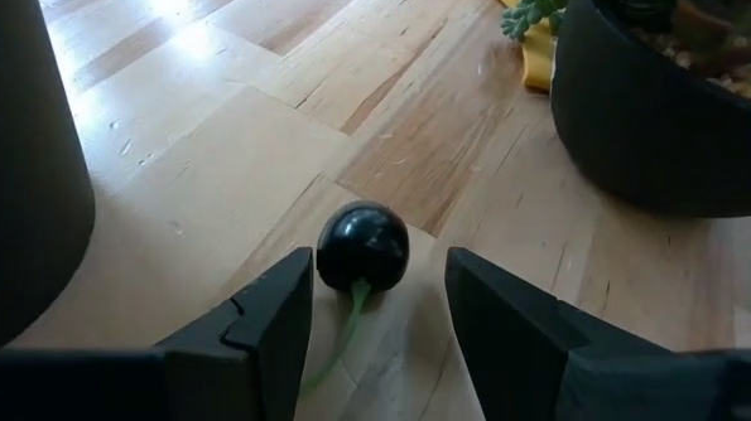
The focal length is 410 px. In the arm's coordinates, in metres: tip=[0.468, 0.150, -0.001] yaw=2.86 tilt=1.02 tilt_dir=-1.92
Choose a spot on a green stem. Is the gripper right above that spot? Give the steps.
Green stem: at (362, 288)
Going straight down, the gripper lands at: (387, 268)
Offset right in the picture ≈ -0.007 m
Offset up in the picture ≈ -0.005 m
Picture right, in the arm's axes = (cos(yaw), sin(yaw)) = (cos(2.86), sin(2.86)) = (-0.961, 0.278)
Picture up, in the arm's axes = (-sin(yaw), cos(yaw)) = (-0.278, -0.961)
Move = offset right × picture right + offset up × picture up = -0.007 × (-0.961, 0.278) + (-0.005) × (-0.278, -0.961) = (0.008, 0.003) m
Goal = tip + move = (0.468, 0.150) + (0.008, 0.003) = (0.476, 0.153) m
Distance to move = √(0.008² + 0.003²) = 0.009 m
Lined up (within 0.02 m)? 0.009 < 0.02, so yes
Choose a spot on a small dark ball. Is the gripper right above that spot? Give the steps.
Small dark ball: at (362, 251)
Going straight down, the gripper lands at: (387, 268)
Offset right in the picture ≈ -0.008 m
Offset up in the picture ≈ 0.002 m
Picture right, in the arm's axes = (cos(yaw), sin(yaw)) = (cos(2.86), sin(2.86)) = (-0.961, 0.278)
Picture up, in the arm's axes = (-sin(yaw), cos(yaw)) = (-0.278, -0.961)
Move = offset right × picture right + offset up × picture up = -0.008 × (-0.961, 0.278) + 0.002 × (-0.278, -0.961) = (0.007, -0.004) m
Goal = tip + move = (0.468, 0.150) + (0.007, -0.004) = (0.475, 0.146) m
Distance to move = √(0.007² + (-0.004)²) = 0.008 m
Lined up (within 0.02 m)? 0.008 < 0.02, so yes
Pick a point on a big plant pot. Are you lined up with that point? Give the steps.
Big plant pot: at (654, 126)
Going straight down, the gripper lands at: (387, 268)
Offset right in the picture ≈ 0.072 m
Offset up in the picture ≈ 0.032 m
Picture right, in the arm's axes = (cos(yaw), sin(yaw)) = (cos(2.86), sin(2.86)) = (-0.961, 0.278)
Picture up, in the arm's axes = (-sin(yaw), cos(yaw)) = (-0.278, -0.961)
Move = offset right × picture right + offset up × picture up = 0.072 × (-0.961, 0.278) + 0.032 × (-0.278, -0.961) = (-0.078, -0.011) m
Goal = tip + move = (0.468, 0.150) + (-0.078, -0.011) = (0.390, 0.139) m
Distance to move = √((-0.078)² + (-0.011)²) = 0.079 m
Lined up (within 0.02 m)? 0.079 ≥ 0.02, so no
